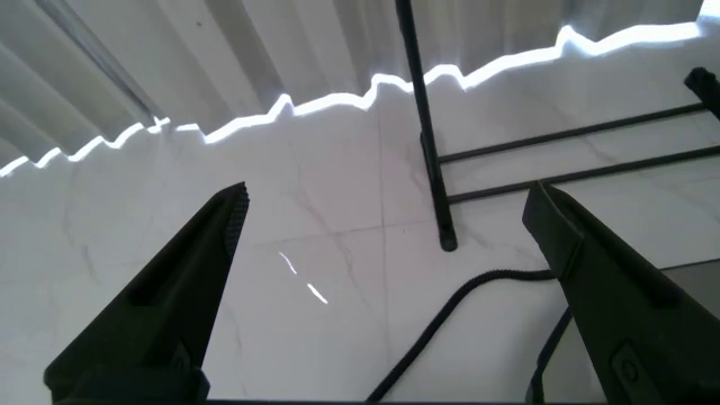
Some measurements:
* **nearer to lens (the spot at pixel column 460, row 114 / the spot at pixel column 218, row 134):** the spot at pixel column 460, row 114
* **distance camera to the spot at pixel column 500, row 127:** 1027 millimetres
* **dist the spot at pixel column 323, row 32 to the spot at pixel column 460, row 114:** 464 millimetres
* **the spot at pixel column 543, row 20 or the spot at pixel column 258, row 108 farther away:** the spot at pixel column 258, row 108
* **the spot at pixel column 323, row 32 camera range:** 1037 millimetres
* **distance camera to the spot at pixel column 189, row 84:** 1143 millimetres
